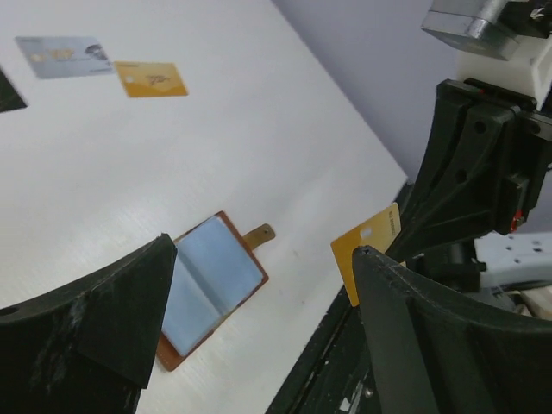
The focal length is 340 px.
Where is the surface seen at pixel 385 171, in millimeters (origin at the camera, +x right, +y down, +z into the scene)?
(220, -82, 689)

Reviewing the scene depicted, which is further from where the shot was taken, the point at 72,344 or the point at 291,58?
the point at 291,58

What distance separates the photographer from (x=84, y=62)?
39.2cm

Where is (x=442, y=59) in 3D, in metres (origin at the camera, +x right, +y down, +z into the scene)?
(0.301, -0.278, 0.612)

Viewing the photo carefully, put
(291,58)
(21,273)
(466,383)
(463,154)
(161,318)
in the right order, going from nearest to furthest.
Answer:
1. (466,383)
2. (161,318)
3. (463,154)
4. (21,273)
5. (291,58)

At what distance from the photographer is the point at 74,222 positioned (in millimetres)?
322

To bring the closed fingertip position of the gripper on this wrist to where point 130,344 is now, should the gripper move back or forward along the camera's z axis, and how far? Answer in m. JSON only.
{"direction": "back", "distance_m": 0.043}

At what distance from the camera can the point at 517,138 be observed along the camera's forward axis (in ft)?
0.65

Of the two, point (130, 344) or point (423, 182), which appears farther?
point (423, 182)

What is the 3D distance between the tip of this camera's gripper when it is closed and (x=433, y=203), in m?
0.14

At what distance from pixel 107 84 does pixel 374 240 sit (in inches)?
14.17

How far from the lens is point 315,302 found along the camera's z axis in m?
0.45

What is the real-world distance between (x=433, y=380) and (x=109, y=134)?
39.5 cm

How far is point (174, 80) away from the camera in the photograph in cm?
46.0

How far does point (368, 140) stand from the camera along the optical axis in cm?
69.6

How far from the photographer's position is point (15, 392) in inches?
2.45

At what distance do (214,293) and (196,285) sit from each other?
0.02 m

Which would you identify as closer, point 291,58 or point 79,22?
point 79,22

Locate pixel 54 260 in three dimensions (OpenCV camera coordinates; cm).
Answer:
(-20.1, 4.5, 30.0)

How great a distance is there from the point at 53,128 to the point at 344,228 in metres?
0.41

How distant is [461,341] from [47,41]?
0.48 m

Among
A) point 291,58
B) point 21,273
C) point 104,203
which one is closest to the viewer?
point 21,273

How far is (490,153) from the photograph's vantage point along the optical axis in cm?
20.5

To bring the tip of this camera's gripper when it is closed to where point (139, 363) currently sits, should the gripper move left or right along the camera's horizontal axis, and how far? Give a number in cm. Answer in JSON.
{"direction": "left", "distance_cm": 4.0}

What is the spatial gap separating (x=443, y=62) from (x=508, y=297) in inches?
16.77

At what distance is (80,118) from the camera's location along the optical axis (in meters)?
0.36

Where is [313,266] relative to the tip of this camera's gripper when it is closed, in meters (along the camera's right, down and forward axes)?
(0.056, 0.059, 0.329)
